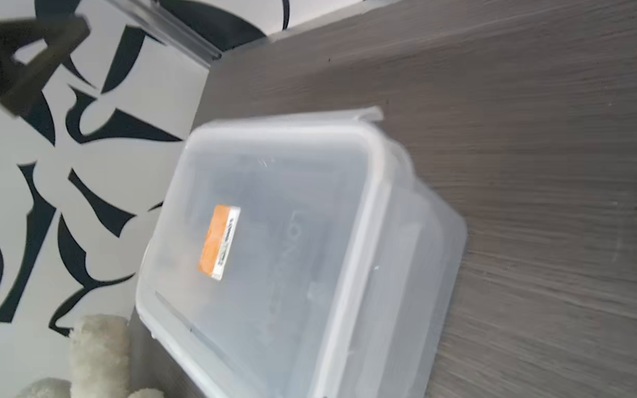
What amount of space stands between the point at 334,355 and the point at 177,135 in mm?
583

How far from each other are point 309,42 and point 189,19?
9.53 inches

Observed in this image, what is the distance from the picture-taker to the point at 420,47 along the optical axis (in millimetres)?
309

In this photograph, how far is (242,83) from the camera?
532mm

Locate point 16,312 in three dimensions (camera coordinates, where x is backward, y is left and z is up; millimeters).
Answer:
(-508, 428, -151)

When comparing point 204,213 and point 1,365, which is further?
point 1,365

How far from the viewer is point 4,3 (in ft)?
1.619

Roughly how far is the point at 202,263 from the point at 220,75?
417 mm

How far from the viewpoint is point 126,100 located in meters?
0.586

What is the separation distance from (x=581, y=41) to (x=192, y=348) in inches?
11.79

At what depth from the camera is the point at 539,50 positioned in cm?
23.3

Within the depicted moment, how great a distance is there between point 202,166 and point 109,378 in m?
0.285

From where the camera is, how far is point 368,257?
0.145m

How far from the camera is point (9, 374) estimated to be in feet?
1.655

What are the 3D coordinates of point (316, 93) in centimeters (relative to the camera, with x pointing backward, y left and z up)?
(-39.6, 0.2, 10.8)

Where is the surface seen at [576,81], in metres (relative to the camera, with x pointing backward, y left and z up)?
(-0.210, -0.156, 0.066)

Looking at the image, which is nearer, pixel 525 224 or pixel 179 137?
pixel 525 224

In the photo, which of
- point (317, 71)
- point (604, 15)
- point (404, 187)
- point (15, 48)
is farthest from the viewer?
point (317, 71)

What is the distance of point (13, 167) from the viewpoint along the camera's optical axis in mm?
502

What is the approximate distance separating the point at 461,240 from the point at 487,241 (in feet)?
0.050

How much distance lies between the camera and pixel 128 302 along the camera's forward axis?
1.978ft

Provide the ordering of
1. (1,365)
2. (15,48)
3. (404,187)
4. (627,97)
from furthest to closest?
(1,365) → (15,48) → (627,97) → (404,187)

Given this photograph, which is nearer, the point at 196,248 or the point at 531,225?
the point at 531,225
